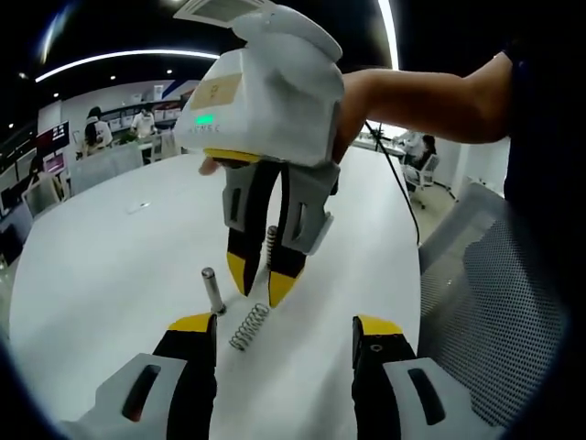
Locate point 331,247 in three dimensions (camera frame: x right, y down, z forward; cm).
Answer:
(6.3, 3.0, 29.3)

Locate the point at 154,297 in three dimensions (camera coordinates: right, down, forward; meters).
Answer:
(-0.161, 0.083, 0.176)

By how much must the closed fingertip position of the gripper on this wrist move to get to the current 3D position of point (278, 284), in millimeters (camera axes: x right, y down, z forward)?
(-13, -13, 34)

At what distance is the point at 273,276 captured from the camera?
0.489ft

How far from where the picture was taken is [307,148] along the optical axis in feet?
0.252

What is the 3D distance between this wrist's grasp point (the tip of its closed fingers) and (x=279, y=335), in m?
0.066

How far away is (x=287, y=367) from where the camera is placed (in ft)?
0.442

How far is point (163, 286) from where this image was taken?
0.193 metres

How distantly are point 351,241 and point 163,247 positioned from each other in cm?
30.5

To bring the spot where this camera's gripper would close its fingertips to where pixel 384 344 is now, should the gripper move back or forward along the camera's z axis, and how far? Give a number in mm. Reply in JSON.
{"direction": "back", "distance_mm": 42}

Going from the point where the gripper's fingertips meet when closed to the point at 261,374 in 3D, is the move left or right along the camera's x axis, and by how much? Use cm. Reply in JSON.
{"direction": "left", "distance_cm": 2.8}

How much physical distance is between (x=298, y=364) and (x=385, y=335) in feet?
0.313

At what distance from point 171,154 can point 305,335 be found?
109.40 inches

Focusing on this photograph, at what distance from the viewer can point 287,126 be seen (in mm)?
64

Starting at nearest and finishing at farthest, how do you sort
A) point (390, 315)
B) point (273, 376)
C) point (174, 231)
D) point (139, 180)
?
1. point (273, 376)
2. point (390, 315)
3. point (174, 231)
4. point (139, 180)

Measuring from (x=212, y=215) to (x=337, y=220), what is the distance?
24.2 centimetres

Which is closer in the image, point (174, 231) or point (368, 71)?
point (368, 71)

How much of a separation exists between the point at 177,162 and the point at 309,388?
0.992 meters

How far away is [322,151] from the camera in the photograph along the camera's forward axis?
8.5cm

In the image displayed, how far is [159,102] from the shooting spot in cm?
299.8

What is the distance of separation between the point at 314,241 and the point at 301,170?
0.049m

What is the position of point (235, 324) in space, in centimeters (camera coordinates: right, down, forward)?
(-5.5, 9.6, 16.8)

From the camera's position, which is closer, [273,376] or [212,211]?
[273,376]

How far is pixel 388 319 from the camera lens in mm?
179

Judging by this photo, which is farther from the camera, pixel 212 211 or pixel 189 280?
pixel 212 211

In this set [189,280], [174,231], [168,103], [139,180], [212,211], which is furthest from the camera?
[168,103]

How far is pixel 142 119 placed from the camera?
7.201 ft
